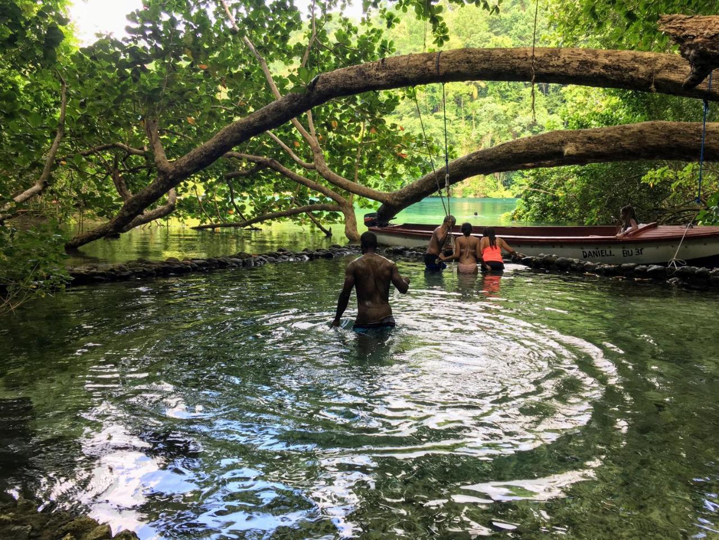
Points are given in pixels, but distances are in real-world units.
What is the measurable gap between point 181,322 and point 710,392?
6467 mm

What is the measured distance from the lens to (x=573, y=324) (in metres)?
7.31

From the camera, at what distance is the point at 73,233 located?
66.4ft

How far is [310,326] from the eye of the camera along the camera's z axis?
7.18m

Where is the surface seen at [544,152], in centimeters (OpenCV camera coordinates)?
(315, -201, 869)

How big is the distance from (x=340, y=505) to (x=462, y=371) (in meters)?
2.62

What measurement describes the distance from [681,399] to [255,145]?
561 inches

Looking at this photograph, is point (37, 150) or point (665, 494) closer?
point (665, 494)

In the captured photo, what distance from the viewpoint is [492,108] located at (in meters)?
58.3

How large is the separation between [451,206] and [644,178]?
34671 millimetres

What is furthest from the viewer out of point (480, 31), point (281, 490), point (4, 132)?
point (480, 31)

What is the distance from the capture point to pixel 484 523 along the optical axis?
2752 mm

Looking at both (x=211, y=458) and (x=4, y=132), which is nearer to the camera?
(x=211, y=458)

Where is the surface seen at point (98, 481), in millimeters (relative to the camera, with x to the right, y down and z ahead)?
(-1633, 1320, 3184)

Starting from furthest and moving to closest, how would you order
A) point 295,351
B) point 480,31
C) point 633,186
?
point 480,31
point 633,186
point 295,351

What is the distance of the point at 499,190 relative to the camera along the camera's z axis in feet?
205

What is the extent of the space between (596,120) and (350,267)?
53.5 feet

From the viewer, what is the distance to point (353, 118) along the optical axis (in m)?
15.2

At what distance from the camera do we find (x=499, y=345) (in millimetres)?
6215

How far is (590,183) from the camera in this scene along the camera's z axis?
18.7 meters

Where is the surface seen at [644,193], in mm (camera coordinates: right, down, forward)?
(9805, -2637, 17500)

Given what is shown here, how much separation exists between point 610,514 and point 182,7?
10.5 meters

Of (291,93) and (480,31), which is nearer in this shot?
(291,93)
